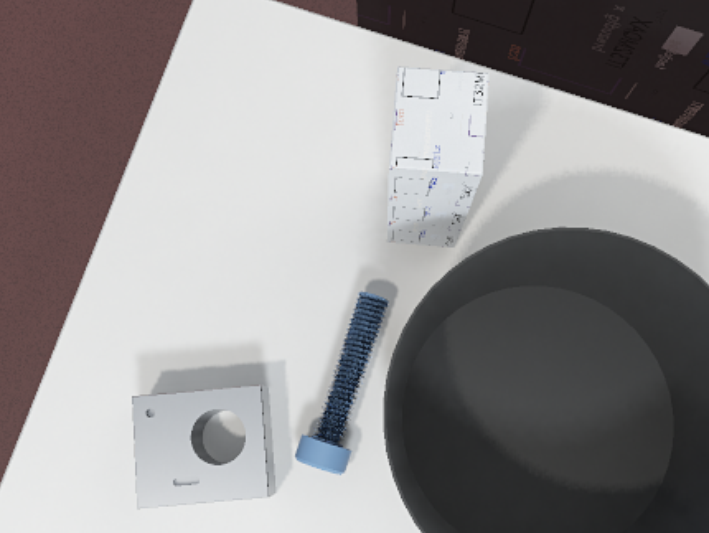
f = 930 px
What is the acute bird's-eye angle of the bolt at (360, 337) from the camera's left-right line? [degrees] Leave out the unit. 72
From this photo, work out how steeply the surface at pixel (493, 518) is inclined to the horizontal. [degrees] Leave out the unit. 0
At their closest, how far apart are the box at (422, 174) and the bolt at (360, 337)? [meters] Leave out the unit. 0.037
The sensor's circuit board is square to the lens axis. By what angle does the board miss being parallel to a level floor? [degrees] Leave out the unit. 10
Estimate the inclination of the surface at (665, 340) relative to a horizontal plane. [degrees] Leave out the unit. 82
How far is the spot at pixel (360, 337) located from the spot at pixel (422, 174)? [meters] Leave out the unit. 0.151
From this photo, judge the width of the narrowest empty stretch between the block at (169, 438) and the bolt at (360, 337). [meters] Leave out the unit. 0.014
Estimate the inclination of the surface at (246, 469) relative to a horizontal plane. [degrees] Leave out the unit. 0
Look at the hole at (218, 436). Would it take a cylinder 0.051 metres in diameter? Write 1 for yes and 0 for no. 0
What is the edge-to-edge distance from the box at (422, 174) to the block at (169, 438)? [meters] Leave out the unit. 0.115
